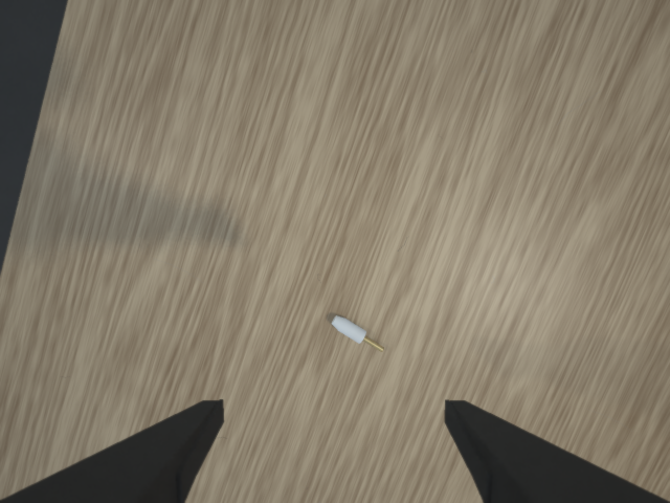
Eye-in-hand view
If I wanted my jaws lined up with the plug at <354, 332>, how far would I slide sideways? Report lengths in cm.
1.4 right
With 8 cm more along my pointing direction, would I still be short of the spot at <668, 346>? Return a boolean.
true
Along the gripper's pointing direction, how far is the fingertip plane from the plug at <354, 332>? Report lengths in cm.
14.4
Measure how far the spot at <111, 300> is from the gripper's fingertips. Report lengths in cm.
22.8
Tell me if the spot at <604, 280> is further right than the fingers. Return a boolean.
true
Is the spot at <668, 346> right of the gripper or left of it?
right
